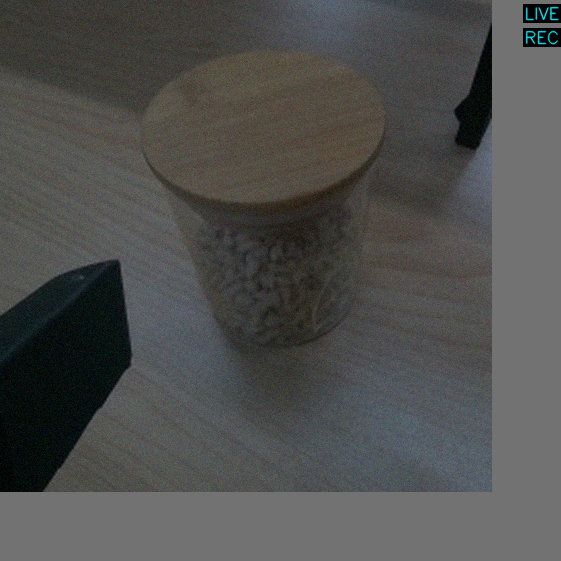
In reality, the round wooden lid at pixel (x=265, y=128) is 70 millimeters wide.
